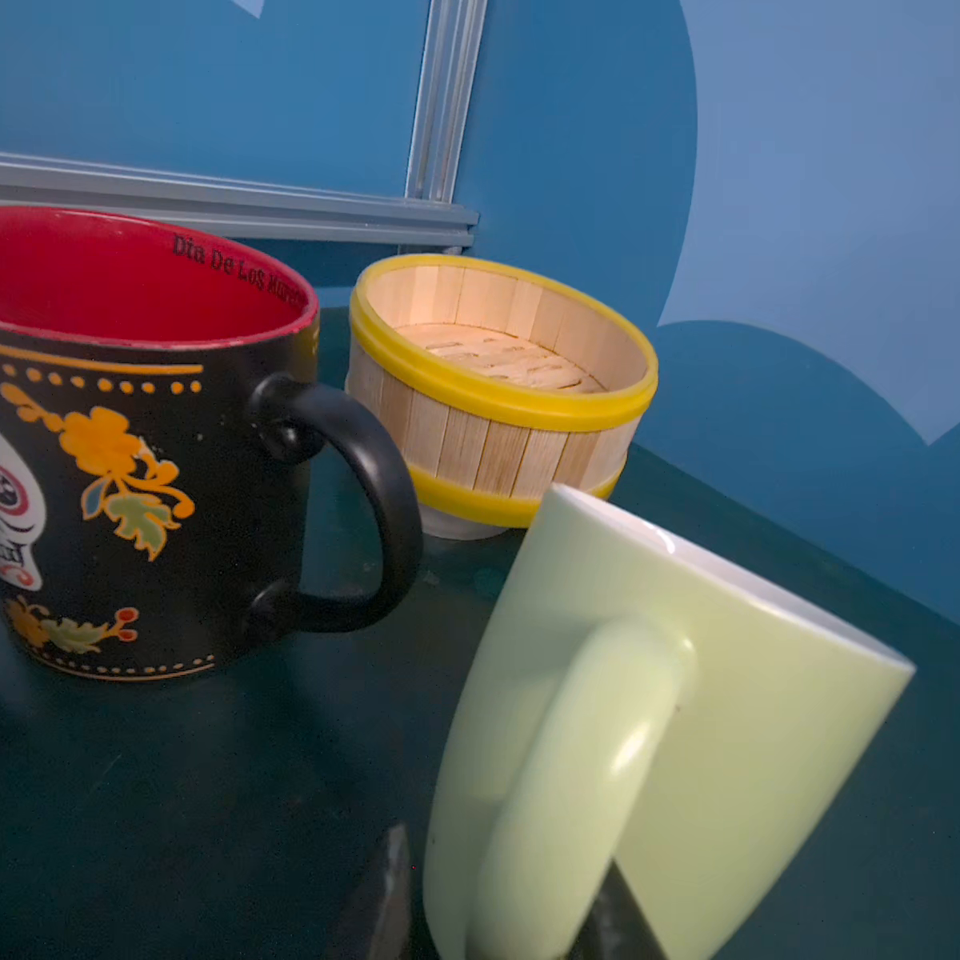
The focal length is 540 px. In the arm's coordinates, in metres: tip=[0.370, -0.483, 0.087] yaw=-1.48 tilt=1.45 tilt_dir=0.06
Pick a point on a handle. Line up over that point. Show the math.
Handle: pixel (303, 414)
Going straight down, the gripper lands at: (483, 825)
Gap right in the image ≈ -0.053 m
Gap up in the image ≈ 0.069 m
Image right, in the arm's axes = (cos(yaw), sin(yaw)) = (cos(-1.48), sin(-1.48)) = (0.091, -0.996)
Image up, in the arm's axes = (-sin(yaw), cos(yaw)) = (0.996, 0.091)
Move = gap right · image right + gap up · image up = -0.053 · (0.091, -0.996) + 0.069 · (0.996, 0.091) = (0.064, 0.059) m
New position = tip + move = (0.370, -0.483) + (0.064, 0.059) = (0.434, -0.424) m
Distance to move = √(0.064² + 0.059²) = 0.087 m
Lined up before moving (within 0.02 m)? 0.087 ≥ 0.02, so no
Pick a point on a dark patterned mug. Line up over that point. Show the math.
Dark patterned mug: pixel (138, 414)
Going straight down, the gripper lands at: (483, 825)
Gap right in the image ≈ -0.084 m
Gap up in the image ≈ 0.057 m
Image right, in the arm's axes = (cos(yaw), sin(yaw)) = (cos(-1.48), sin(-1.48)) = (0.091, -0.996)
Image up, in the arm's axes = (-sin(yaw), cos(yaw)) = (0.996, 0.091)
Move = gap right · image right + gap up · image up = -0.084 · (0.091, -0.996) + 0.057 · (0.996, 0.091) = (0.049, 0.089) m
New position = tip + move = (0.370, -0.483) + (0.049, 0.089) = (0.419, -0.394) m
Distance to move = √(0.049² + 0.089²) = 0.102 m
Lined up before moving (within 0.02 m)? 0.102 ≥ 0.02, so no
